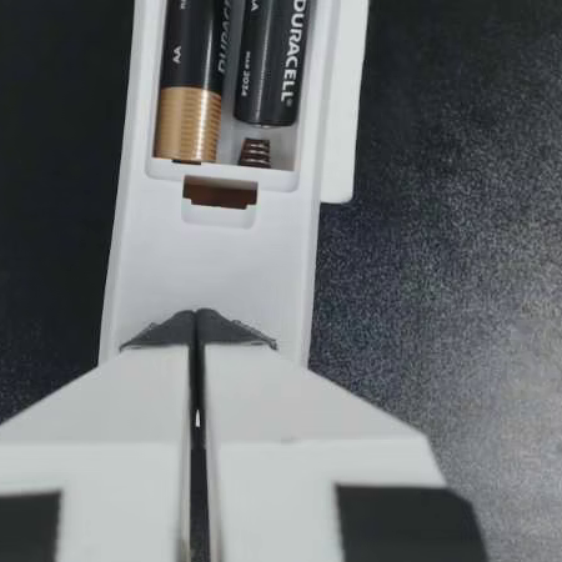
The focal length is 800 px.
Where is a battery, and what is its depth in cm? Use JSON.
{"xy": [276, 24], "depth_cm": 16.2}
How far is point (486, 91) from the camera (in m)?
0.189
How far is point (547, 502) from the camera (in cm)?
19.1
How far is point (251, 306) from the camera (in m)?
0.163
